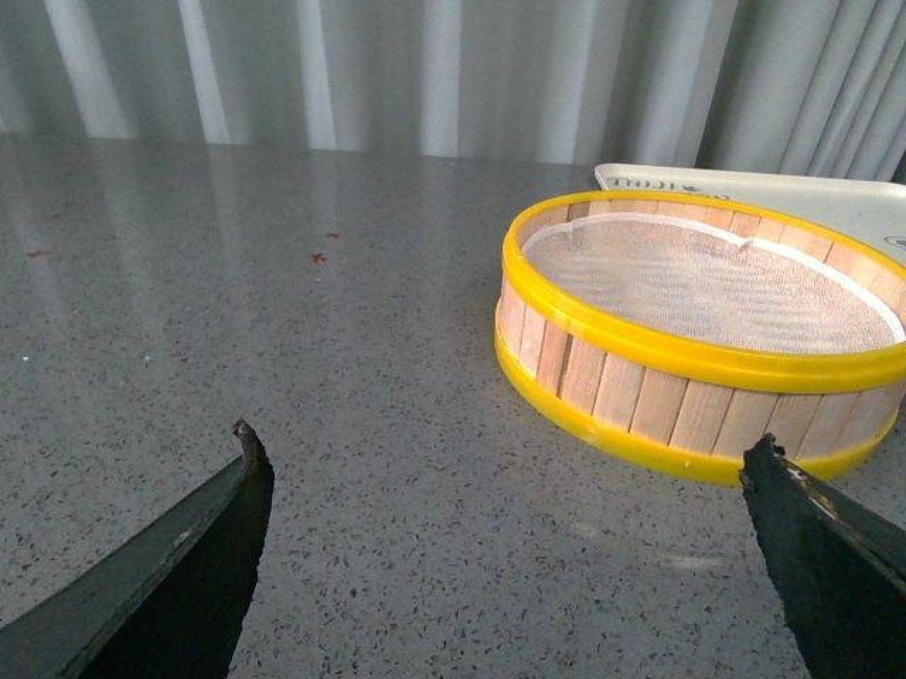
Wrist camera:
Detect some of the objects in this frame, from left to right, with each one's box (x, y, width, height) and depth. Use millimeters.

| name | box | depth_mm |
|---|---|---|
| white curtain | [0, 0, 906, 181] | 644 |
| round wooden yellow-rimmed container | [495, 191, 411, 294] | 239 |
| white tray | [595, 164, 311, 101] | 614 |

